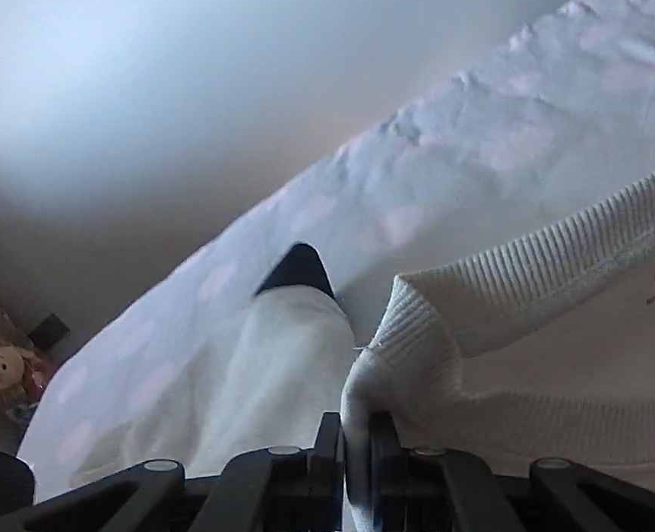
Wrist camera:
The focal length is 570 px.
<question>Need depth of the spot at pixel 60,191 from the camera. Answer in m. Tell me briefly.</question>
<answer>1.60 m from the camera.</answer>
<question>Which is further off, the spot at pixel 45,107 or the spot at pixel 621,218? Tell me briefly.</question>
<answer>The spot at pixel 45,107 is the more distant one.</answer>
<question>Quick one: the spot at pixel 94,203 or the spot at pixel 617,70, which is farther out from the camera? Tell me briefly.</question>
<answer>The spot at pixel 94,203 is more distant.</answer>
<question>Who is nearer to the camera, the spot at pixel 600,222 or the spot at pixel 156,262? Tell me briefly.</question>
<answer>Looks like the spot at pixel 600,222.</answer>
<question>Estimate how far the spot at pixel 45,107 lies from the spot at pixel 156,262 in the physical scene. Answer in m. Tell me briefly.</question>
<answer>About 0.60 m apart.</answer>
